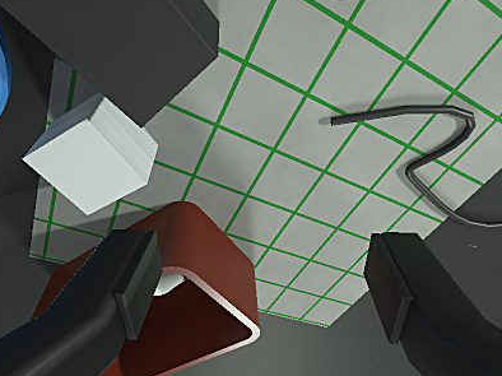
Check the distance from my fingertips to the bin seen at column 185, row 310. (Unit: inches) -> Around 10.0 inches, I'd say.
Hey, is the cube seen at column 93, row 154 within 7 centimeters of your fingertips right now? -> No
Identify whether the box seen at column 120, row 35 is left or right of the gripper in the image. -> Left, judging by the image.
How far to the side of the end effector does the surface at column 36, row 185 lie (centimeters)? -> 15.3 centimeters to the left, roughly.
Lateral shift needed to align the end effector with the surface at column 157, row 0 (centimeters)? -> Around 3.7 centimeters to the left.
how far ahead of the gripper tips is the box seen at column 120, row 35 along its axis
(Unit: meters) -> 0.070 meters or so.
